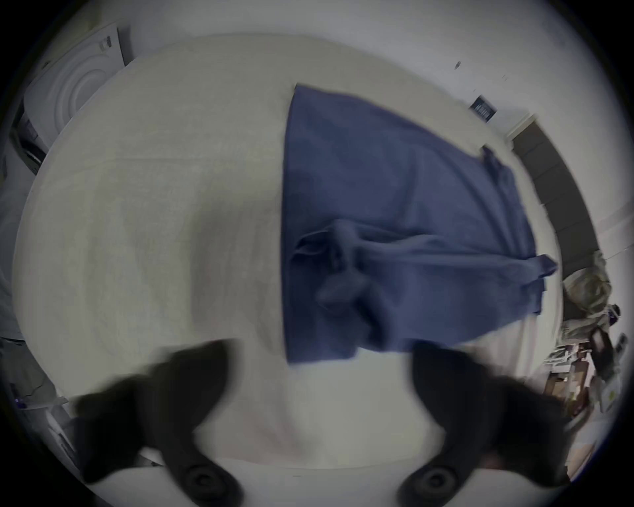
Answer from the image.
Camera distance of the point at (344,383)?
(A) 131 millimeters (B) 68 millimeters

(A)

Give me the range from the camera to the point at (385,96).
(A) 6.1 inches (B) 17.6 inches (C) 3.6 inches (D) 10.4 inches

(D)

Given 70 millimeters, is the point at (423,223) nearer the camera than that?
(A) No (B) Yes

(A)

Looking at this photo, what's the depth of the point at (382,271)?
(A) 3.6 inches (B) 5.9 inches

(B)

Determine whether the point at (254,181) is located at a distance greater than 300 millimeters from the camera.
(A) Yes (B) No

(B)

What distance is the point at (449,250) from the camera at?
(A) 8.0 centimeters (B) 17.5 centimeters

(B)

